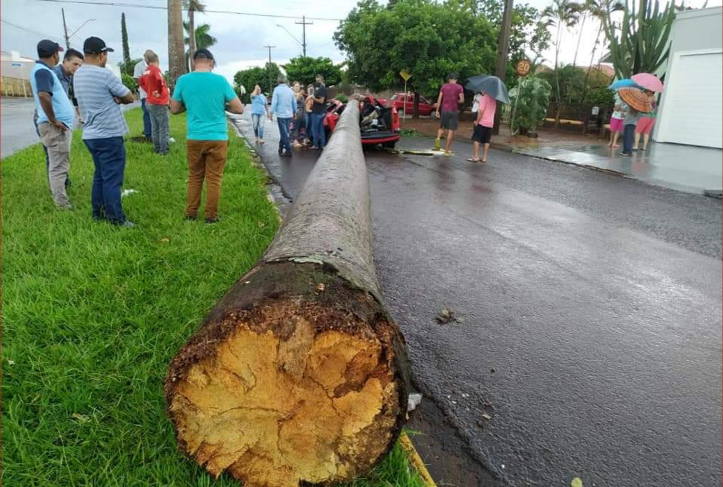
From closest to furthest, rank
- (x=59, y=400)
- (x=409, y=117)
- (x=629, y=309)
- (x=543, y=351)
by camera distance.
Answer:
(x=59, y=400) → (x=543, y=351) → (x=629, y=309) → (x=409, y=117)

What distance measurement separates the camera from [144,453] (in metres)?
2.16

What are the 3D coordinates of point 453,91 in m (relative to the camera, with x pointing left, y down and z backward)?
(-2.12, -3.49, -11.91)

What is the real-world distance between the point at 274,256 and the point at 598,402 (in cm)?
195

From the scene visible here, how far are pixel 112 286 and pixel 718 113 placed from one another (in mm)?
16839

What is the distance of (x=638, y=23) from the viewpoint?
17.1 meters

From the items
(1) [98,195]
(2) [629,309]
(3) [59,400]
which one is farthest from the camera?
(1) [98,195]

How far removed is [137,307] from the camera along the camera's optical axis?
3.38m

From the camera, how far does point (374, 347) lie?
1862mm

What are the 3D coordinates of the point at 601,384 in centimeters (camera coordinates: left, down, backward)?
(-140, 82, -301)

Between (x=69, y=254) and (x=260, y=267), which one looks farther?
(x=69, y=254)

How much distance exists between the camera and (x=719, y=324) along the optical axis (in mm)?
3926

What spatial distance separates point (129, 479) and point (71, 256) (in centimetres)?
261

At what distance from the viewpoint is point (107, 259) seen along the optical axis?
4.10m

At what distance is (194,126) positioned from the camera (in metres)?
5.13

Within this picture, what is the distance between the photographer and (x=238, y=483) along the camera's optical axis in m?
2.03

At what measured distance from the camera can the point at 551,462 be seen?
7.80 ft

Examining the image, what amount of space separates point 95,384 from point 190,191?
311 cm

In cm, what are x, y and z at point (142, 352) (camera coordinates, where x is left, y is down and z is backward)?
(122, 61, -288)

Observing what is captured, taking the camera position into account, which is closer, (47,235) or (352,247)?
(352,247)

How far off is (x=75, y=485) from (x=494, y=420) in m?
1.91

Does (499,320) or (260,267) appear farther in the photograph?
(499,320)

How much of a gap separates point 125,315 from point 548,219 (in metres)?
5.25
